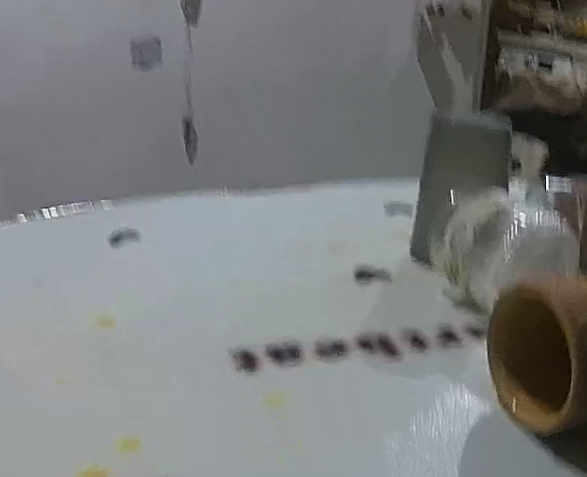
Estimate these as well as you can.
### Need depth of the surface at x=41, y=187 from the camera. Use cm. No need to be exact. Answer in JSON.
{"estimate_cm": 121}

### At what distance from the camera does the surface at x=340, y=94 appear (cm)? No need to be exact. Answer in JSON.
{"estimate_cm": 128}

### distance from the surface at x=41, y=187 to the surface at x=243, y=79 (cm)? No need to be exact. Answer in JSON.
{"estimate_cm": 43}

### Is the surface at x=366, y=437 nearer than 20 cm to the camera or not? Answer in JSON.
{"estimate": false}

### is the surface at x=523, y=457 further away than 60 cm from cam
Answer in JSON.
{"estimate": false}

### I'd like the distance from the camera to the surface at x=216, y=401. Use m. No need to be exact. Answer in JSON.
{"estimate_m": 0.32}

